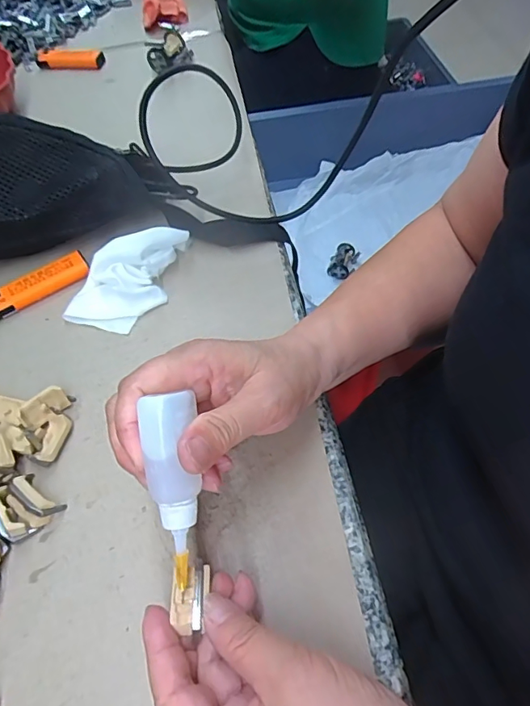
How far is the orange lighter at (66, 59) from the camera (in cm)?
59.1
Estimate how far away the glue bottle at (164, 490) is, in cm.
22.1
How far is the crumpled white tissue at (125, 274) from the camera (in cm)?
37.1
